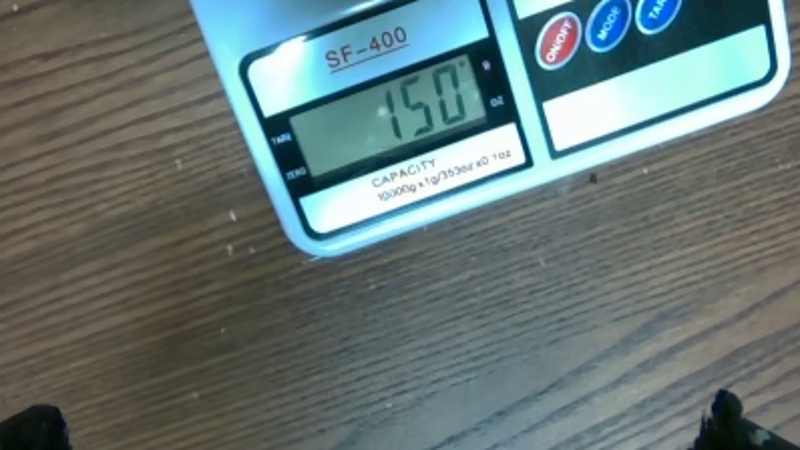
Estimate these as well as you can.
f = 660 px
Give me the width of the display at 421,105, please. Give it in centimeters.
1.8cm
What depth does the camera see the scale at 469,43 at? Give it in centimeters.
17.7cm
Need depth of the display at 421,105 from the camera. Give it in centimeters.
18.1cm
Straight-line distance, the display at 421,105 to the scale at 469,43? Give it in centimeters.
2.1cm
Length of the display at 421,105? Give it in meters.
0.052m
